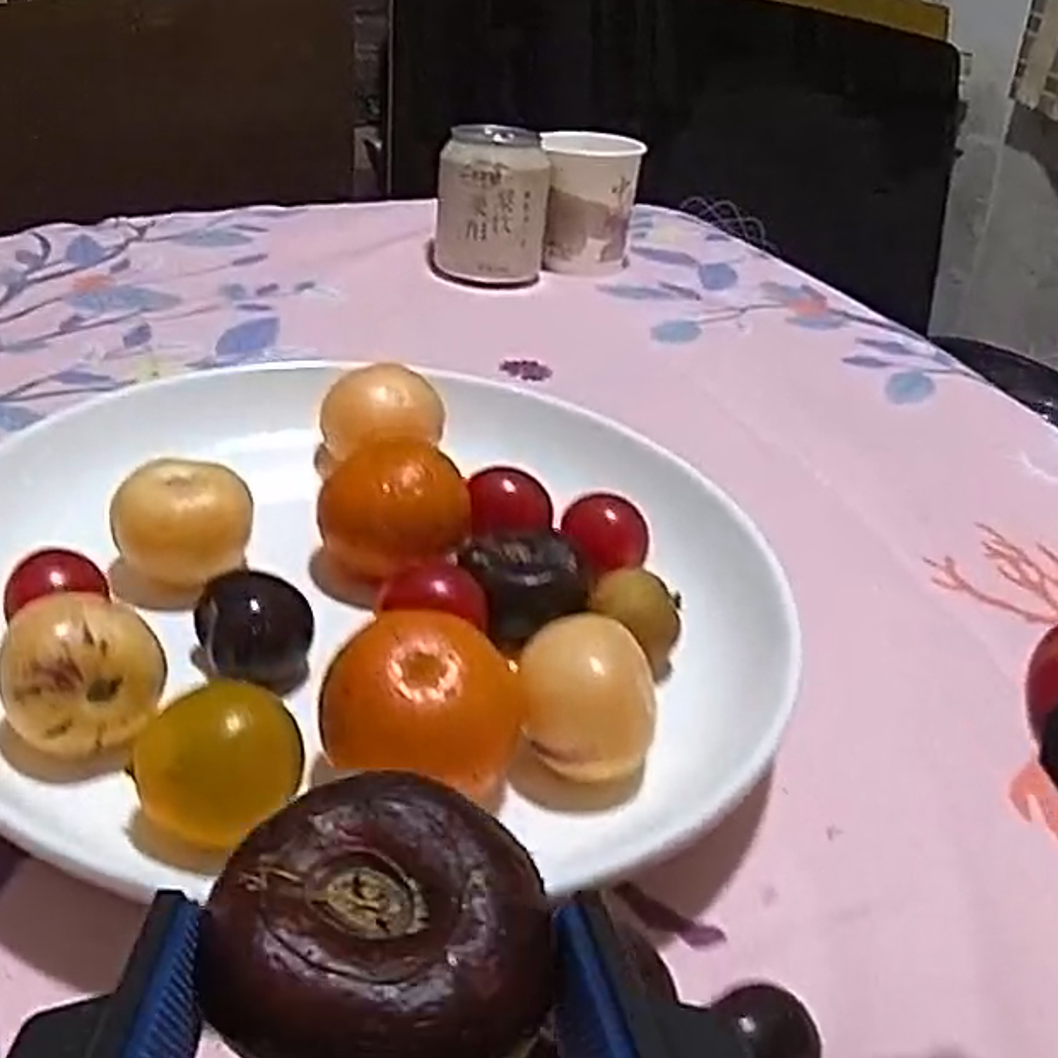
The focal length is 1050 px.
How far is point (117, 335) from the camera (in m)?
0.510
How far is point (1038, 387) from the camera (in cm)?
136.2
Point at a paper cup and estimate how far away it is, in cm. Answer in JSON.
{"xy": [593, 164], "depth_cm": 57.1}
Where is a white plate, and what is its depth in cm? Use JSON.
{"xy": [43, 489], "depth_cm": 33.7}
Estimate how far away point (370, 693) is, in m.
0.232
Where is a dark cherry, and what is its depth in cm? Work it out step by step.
Location: (252, 621)
Edges: (194, 618), (312, 639)
Size in the image = sqrt((312 - 194)**2 + (639 - 618)**2) = 120 px
Actual size ~ 3.2 cm
Depth = focal length * actual size / size in the image = 1050 * 3.2 / 120 = 28.0 cm
